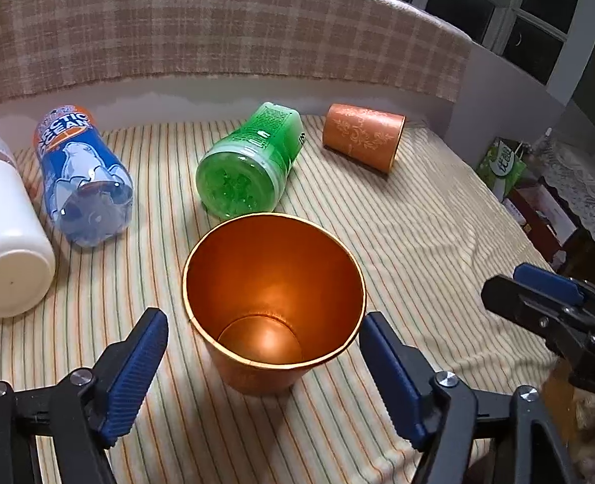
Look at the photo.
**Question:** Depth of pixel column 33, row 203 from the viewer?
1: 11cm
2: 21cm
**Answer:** 2

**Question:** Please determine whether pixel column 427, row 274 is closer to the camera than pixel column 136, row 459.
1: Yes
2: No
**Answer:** 2

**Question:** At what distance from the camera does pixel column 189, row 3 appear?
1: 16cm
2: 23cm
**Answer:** 2

